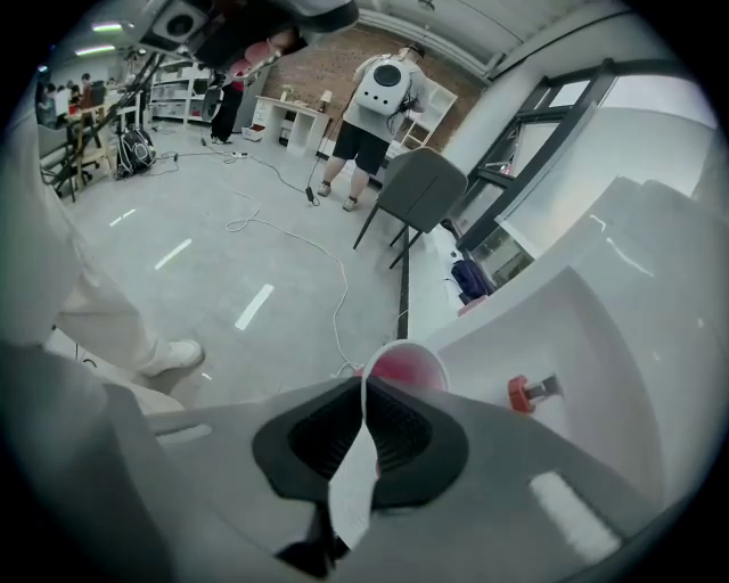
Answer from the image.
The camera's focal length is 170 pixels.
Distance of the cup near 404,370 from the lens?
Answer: about 5.0 in
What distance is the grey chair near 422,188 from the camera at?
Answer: about 31.3 in
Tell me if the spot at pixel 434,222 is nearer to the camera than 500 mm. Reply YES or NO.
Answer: NO
